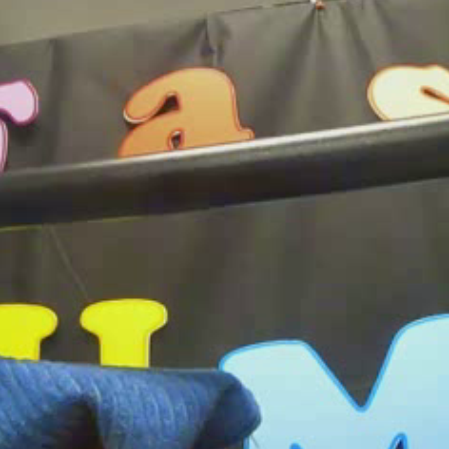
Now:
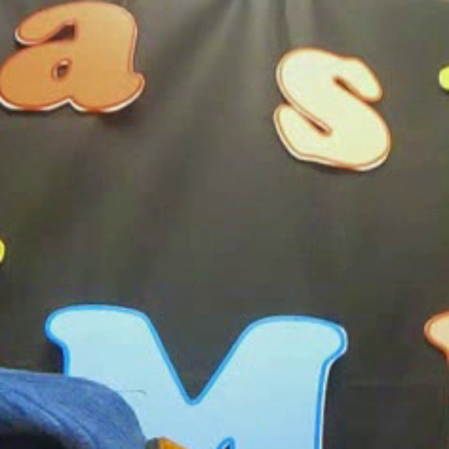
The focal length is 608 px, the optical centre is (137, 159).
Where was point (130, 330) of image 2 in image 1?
[294, 358]
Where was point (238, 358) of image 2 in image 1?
[394, 363]
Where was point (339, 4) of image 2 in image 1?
[406, 16]
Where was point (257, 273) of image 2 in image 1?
[396, 283]
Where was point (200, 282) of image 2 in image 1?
[347, 303]
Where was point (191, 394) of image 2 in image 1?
[359, 403]
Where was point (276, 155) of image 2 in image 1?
hidden
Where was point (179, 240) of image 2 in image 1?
[323, 270]
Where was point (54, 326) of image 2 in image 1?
[232, 368]
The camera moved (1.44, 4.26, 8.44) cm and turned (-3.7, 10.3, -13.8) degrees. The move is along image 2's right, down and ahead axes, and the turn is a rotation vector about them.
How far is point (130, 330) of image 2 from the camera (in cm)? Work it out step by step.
Match in image 1: (294, 358)
Lens distortion: too large to triangulate
Estimated depth ~ 66.7 cm
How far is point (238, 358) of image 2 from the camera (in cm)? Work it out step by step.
Match in image 1: (394, 363)
Lens distortion: too large to triangulate
Estimated depth ~ 64.7 cm
